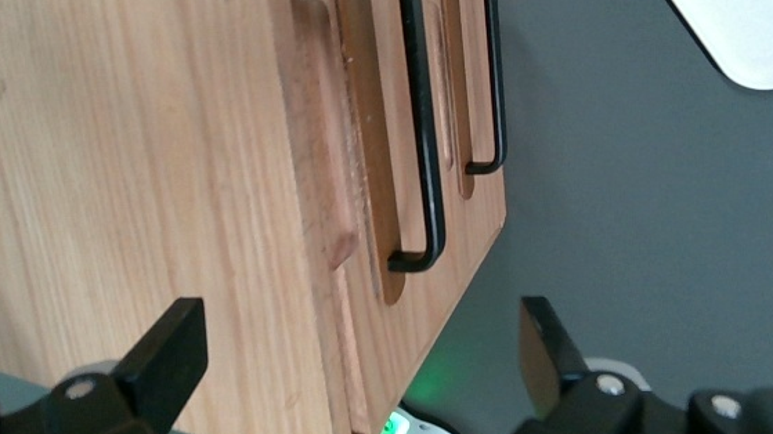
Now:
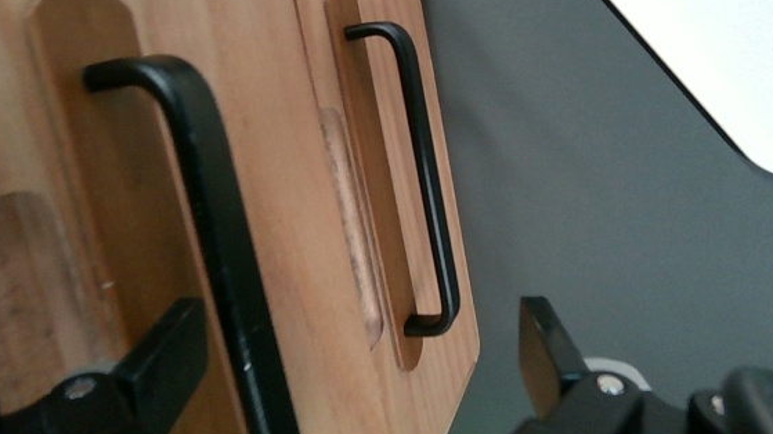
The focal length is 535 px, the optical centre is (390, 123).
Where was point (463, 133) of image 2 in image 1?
[510, 47]
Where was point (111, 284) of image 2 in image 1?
[351, 59]
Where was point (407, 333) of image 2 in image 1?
[467, 172]
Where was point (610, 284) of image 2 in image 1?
[612, 169]
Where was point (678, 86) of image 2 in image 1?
[679, 18]
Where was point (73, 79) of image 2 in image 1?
out of view
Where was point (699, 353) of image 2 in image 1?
[672, 224]
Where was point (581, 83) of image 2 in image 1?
[606, 12]
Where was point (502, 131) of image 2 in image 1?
[541, 47]
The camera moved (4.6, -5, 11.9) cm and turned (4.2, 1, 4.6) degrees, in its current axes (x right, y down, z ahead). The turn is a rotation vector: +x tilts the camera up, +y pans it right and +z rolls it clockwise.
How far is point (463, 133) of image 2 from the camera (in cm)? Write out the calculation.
Match in image 1: (510, 47)
Lens distortion: small
Without the rotation = (510, 47) rotated by (-4.2, -1, -4.6) degrees = (494, 78)
Disparity in y = 78 - 133 = -55 px
Pixels from centre = 78 - 123 = -45 px
Depth = (focal length * move down - pixels from centre * move ahead) / disparity = (535 * (-5) - (-45) * 11.9) / (-55) = (-2675 - (-535.5)) / (-55) = -2139.5 / (-55) = 38.9 cm
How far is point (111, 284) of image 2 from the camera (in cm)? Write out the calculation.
Match in image 1: (351, 59)
Lens distortion: small
Without the rotation = (351, 59) rotated by (-4.2, -1, -4.6) degrees = (338, 102)
Disparity in x = 338 - 111 = 227 px
Pixels from centre = 338 - 390 = -52 px
Depth = (focal length * move right - pixels from centre * move ahead) / disparity = (535 * 4.6 - (-52) * 11.9) / 227 = (2461 - (-618.8)) / 227 = 3079.8 / 227 = 13.6 cm
